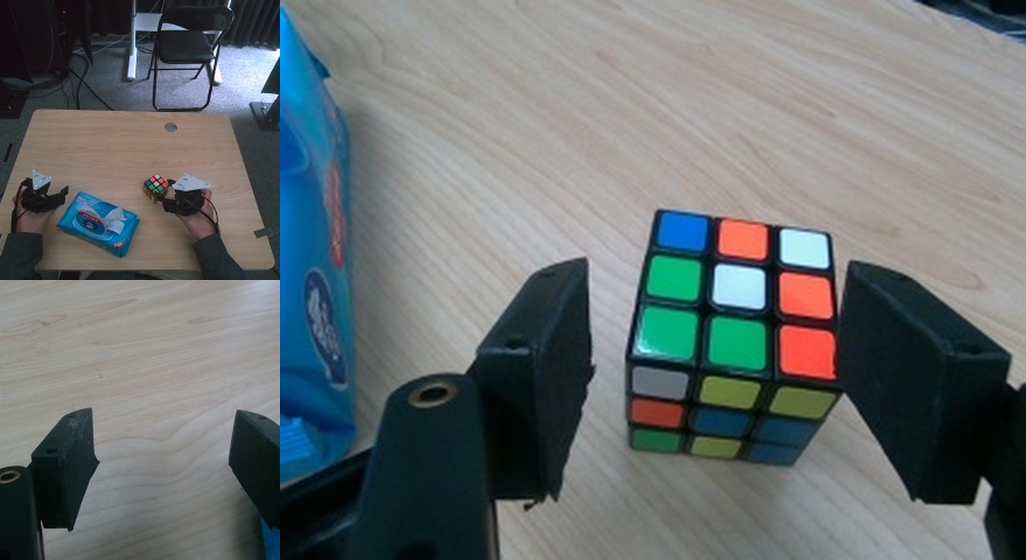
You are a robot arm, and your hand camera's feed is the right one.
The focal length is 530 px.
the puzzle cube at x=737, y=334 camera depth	0.14m
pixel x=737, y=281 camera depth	0.15m
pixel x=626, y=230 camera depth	0.24m
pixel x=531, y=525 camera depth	0.16m
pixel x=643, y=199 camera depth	0.25m
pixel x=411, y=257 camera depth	0.22m
